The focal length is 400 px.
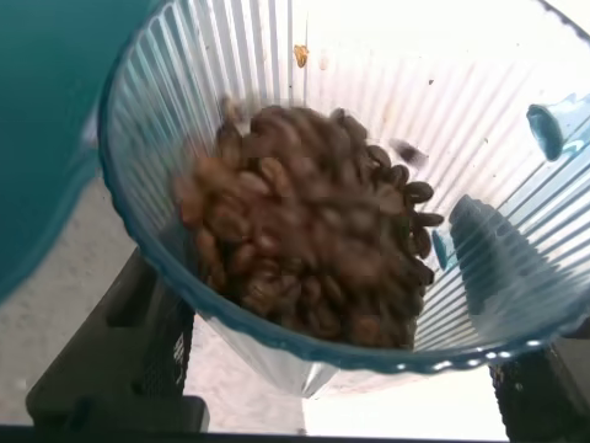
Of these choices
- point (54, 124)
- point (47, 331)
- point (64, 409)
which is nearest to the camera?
point (64, 409)

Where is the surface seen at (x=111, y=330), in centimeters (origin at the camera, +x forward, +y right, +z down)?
(7.6, -3.5, 2.1)

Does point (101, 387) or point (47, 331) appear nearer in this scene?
point (101, 387)

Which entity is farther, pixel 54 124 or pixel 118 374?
pixel 54 124

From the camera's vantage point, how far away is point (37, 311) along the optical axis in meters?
0.191

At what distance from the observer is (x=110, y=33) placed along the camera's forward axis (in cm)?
14.3

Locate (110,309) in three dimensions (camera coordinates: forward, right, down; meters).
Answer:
(0.080, -0.037, 0.018)

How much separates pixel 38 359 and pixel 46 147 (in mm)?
119

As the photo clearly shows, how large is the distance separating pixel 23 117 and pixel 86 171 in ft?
0.114

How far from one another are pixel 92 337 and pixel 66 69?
0.108 metres

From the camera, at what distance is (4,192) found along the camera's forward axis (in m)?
0.123

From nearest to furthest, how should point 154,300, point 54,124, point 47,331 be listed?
1. point 154,300
2. point 54,124
3. point 47,331

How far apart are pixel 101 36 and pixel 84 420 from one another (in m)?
0.132

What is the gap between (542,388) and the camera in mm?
77

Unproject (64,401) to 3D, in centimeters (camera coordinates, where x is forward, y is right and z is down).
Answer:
(6.4, -3.7, 2.9)

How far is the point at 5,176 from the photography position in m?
0.126

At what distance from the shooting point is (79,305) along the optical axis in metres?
0.210

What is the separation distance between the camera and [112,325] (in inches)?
3.04

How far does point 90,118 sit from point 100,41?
0.107ft

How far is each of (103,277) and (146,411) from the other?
17.8 cm

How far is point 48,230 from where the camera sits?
0.116 meters

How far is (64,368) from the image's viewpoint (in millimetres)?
69

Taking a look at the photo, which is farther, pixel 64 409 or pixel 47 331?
pixel 47 331
